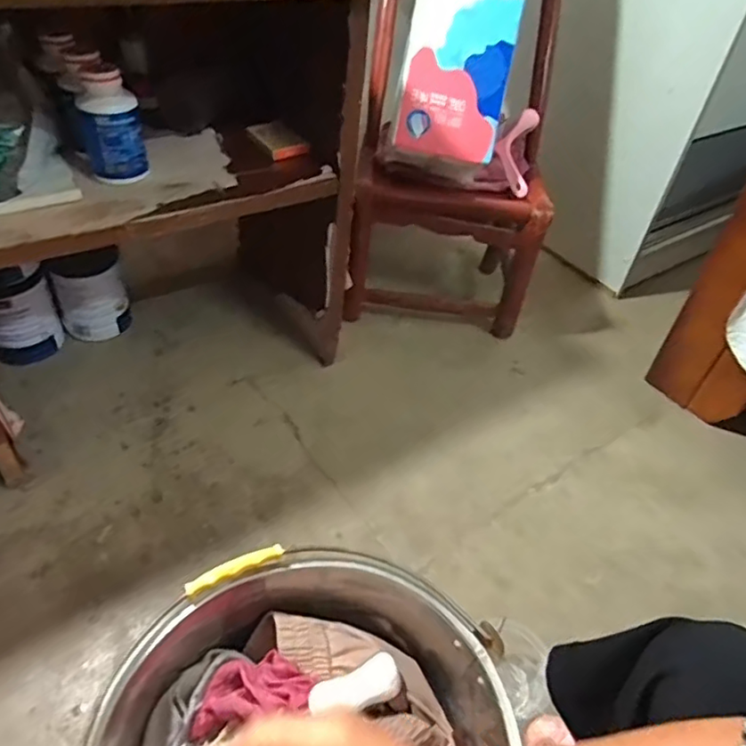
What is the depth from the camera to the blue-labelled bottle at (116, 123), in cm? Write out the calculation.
Opposite edges: (98, 64), (125, 184)
Physical size across the view ~ 16.4 cm
Apparent size = sqrt((125 - 98)**2 + (184 - 64)**2) = 123 px
Focal length ~ 580 px
Depth = focal length * physical size / apparent size = 580 * 16.4 / 123 = 77.3 cm
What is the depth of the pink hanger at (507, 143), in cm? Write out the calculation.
Opposite edges: (529, 108), (514, 196)
Physical size across the view ~ 17.0 cm
Apparent size = sqrt((529 - 514)**2 + (196 - 108)**2) = 89 px
Depth = focal length * physical size / apparent size = 580 * 17.0 / 89 = 110.8 cm
